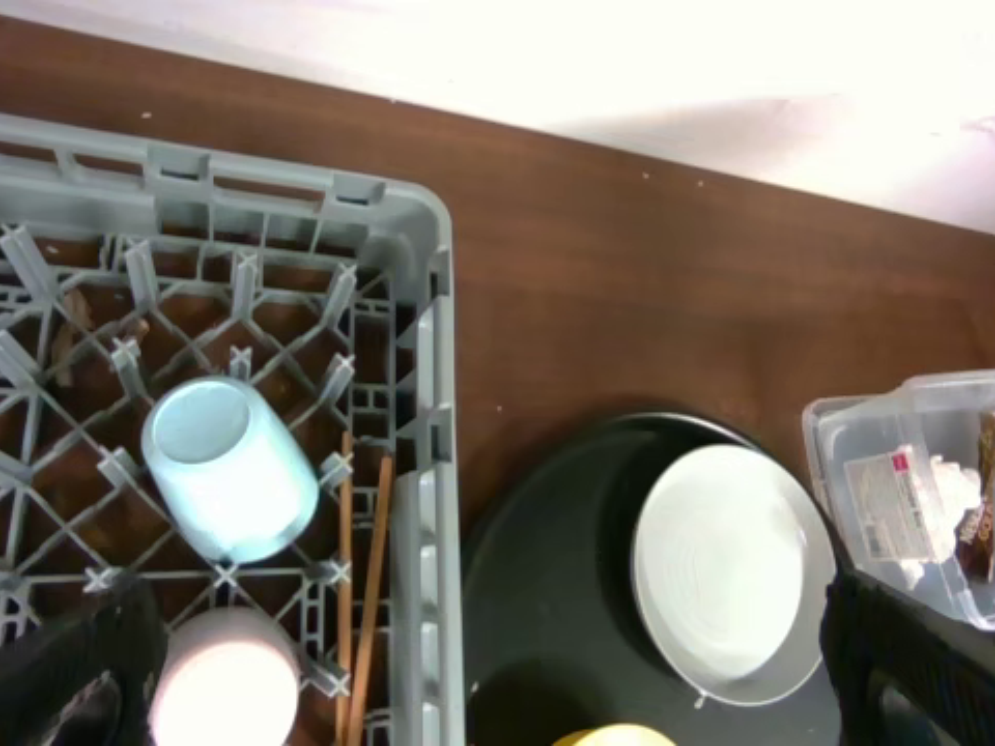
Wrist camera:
For a grab at the centre of this view, which way would the grab be too far relative to the light blue cup located at (226, 458), right or left? -> right
Which side of the frame, right or left, is free of the light blue cup located at (226, 458)? -> right
